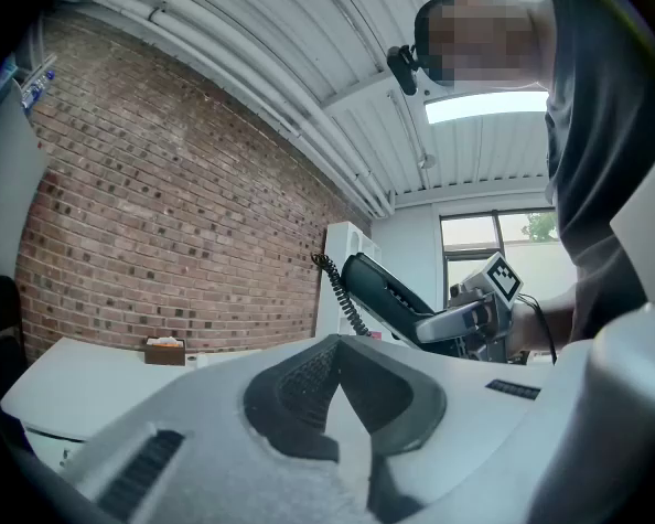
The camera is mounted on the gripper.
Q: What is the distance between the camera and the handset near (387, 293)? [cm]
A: 19.5 cm.
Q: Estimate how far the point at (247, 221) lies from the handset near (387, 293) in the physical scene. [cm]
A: 116.5 cm.
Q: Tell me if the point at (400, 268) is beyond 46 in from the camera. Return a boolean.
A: True
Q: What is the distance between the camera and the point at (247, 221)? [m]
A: 1.110 m.
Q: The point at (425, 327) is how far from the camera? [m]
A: 0.165 m.
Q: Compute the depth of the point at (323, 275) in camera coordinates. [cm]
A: 164.5 cm.
